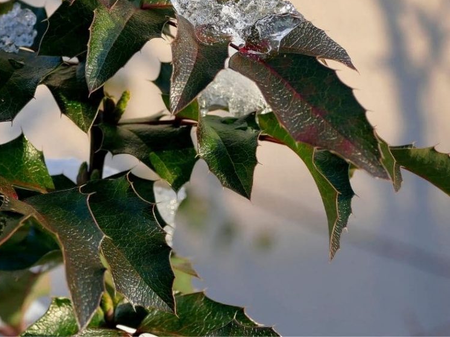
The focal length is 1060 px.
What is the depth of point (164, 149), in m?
0.45
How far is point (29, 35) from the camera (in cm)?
46.7
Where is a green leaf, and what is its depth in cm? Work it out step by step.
Location: (313, 106)
Endpoints: (238, 52), (388, 175)
Size in the image = √((388 − 238)² + (175 − 52)²) = 194 px
Physical size ≈ 6.3 cm
Distance from the camera = focal length × physical size / size in the image = 1060 × 6.3 / 194 = 34.4 cm
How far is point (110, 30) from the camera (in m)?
0.38
